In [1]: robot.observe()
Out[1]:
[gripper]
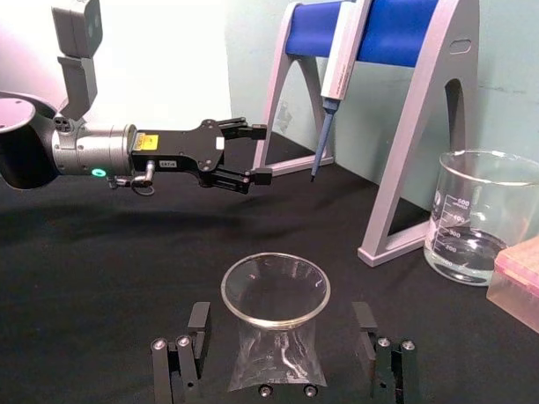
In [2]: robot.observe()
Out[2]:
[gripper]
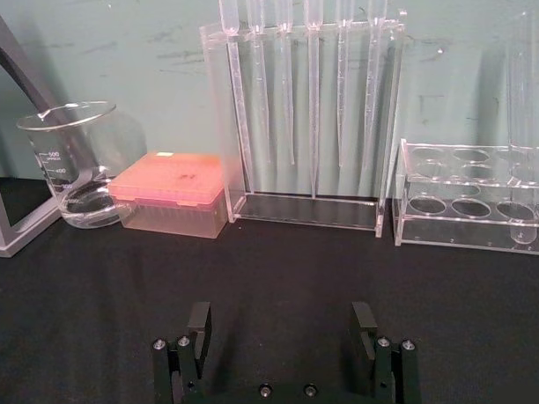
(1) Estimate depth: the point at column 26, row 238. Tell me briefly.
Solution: 0.356m or so.
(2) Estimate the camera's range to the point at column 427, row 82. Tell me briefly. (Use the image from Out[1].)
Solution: Roughly 0.316m.
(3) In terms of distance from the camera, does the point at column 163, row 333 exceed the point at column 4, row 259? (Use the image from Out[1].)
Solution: nope
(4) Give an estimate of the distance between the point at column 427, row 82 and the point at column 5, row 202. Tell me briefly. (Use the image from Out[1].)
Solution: Approximately 0.630m.
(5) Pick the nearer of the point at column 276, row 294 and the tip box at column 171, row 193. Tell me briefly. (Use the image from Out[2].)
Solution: the point at column 276, row 294
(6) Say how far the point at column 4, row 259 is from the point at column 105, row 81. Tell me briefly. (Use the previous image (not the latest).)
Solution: It comes to 0.703m.
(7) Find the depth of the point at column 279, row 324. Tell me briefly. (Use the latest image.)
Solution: It's about 0.250m away.
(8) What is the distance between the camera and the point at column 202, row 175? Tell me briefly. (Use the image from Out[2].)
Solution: I'd say 0.354m.
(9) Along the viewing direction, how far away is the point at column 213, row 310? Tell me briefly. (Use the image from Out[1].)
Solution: It's 0.331m away.
